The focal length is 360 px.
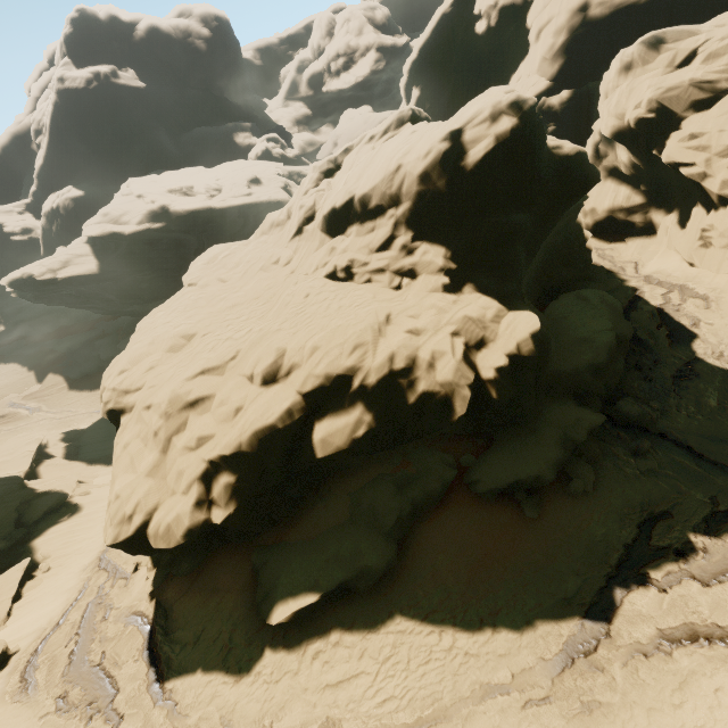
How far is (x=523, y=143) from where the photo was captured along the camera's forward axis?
11.9 meters

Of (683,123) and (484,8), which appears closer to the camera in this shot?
(683,123)

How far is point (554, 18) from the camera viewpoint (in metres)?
28.2

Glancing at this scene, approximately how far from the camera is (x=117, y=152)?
209ft

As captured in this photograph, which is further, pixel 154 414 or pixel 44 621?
pixel 44 621

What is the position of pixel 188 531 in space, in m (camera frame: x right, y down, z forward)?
(-5.36, 5.12, 11.10)

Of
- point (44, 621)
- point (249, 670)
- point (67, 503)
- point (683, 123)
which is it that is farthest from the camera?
point (67, 503)

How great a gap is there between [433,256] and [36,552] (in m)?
28.1

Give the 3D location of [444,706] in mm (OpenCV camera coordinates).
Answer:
(1888, 8075, 8570)

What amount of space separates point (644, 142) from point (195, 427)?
2733 centimetres

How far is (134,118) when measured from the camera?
6506 centimetres

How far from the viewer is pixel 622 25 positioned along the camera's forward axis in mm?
25906

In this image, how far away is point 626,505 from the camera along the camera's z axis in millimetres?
11148

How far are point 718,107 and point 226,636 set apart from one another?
102ft

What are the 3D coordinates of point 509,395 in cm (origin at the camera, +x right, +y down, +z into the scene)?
(437, 94, 1097)

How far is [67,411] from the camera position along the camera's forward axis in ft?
152

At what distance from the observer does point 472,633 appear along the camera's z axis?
31.6 feet

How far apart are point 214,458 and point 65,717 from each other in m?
8.74

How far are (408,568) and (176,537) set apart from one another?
711cm

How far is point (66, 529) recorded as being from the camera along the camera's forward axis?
927 inches

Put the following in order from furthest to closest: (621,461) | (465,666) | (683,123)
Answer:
(683,123), (621,461), (465,666)

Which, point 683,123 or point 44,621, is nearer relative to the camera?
point 44,621

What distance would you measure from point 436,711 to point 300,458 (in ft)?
23.0
